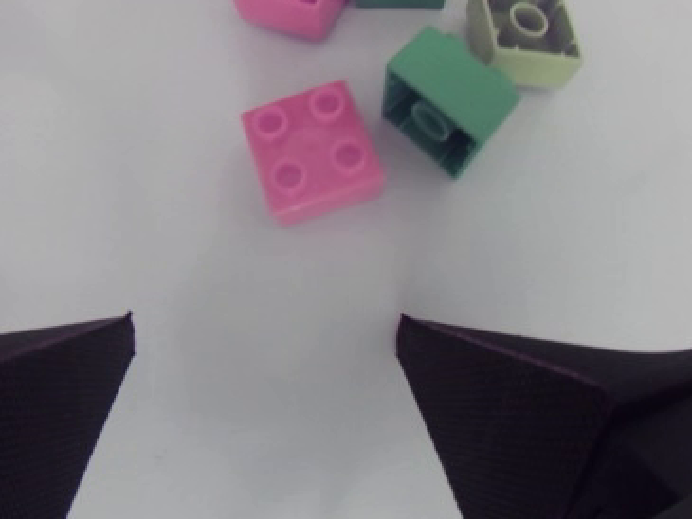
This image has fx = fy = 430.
Depth to the point at x=97, y=262, please. Don't use digits.

Five inches.

Given 2 inches, is the point at x=486, y=237 nearer the camera than that? Yes or no?

No.

Based on this photo, what's the distance between the point at x=321, y=322 and the point at x=478, y=161? Don't use digits.

Three inches.

Say the depth of the point at x=122, y=512. Don't use digits.

Five inches.

Is the point at x=321, y=322 more distant from the camera than 3.6 inches? Yes or no?

Yes.

Can you tell how far the point at x=347, y=434 is from the camera? Don't use digits.

Five inches.

In this picture, how far from the camera is the point at x=607, y=101? Don't use digits.

Five inches.

